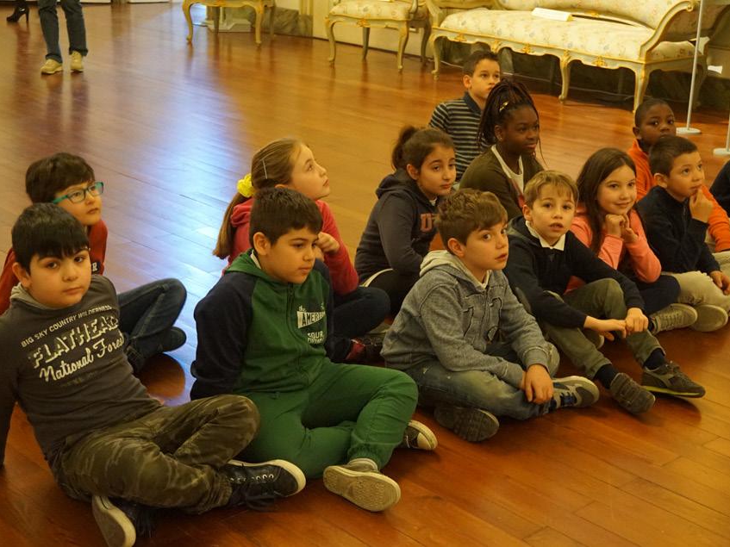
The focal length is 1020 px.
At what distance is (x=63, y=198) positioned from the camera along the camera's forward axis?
268 centimetres

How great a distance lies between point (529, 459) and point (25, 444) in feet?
4.23

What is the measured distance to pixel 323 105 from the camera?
7587mm

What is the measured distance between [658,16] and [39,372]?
22.0 feet

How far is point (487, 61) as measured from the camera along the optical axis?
4399mm

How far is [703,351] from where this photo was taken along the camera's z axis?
11.1 feet

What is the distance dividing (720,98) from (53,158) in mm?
6654

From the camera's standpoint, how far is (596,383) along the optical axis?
10.2ft

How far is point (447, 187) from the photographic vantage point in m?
3.40

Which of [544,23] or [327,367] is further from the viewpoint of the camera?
[544,23]

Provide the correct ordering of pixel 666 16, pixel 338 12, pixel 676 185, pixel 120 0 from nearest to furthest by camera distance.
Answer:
pixel 676 185
pixel 666 16
pixel 338 12
pixel 120 0

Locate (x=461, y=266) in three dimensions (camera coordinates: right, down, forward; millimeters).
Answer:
(264, -19, 2788)

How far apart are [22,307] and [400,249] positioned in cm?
142

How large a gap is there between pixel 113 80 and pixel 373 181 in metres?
3.75

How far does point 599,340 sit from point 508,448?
703 millimetres

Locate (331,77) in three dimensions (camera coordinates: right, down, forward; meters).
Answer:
(-0.30, -1.73, 9.01)

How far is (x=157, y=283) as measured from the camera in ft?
10.3

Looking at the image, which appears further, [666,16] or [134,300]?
[666,16]

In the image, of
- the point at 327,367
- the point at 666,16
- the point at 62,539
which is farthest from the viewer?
the point at 666,16

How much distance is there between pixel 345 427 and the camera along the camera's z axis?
256 centimetres

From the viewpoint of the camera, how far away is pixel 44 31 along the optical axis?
8483mm

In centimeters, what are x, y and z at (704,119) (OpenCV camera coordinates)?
(256, -116, 767)
